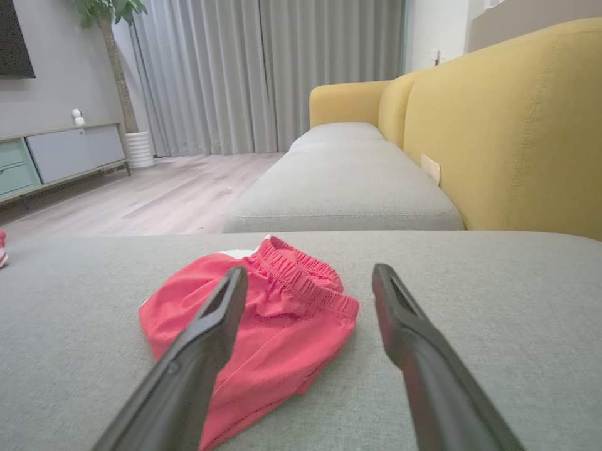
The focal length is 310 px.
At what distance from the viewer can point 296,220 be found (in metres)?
0.694

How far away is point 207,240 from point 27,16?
10.660 ft

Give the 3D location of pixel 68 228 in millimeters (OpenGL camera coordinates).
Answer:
(-1323, -19, -1748)

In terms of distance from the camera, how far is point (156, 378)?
63 mm

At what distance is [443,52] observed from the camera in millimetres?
2012

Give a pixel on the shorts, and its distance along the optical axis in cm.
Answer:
[261,325], 21.7 cm

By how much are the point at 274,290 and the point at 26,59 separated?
319.4 cm

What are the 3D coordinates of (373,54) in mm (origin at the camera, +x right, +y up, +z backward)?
(791, 1867, -3486)

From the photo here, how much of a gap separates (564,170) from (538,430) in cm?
50.9

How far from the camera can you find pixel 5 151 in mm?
1927

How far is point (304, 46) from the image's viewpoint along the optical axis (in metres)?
3.539

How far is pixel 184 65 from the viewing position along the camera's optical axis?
373.9 centimetres

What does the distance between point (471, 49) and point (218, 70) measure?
2954 millimetres

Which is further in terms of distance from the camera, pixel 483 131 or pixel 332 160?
pixel 332 160

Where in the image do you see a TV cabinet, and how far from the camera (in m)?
[10,165], 1.956 m

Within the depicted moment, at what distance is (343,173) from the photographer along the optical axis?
89.3cm

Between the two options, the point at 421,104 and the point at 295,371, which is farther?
the point at 421,104

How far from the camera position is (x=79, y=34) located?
293.6 centimetres

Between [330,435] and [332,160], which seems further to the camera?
[332,160]
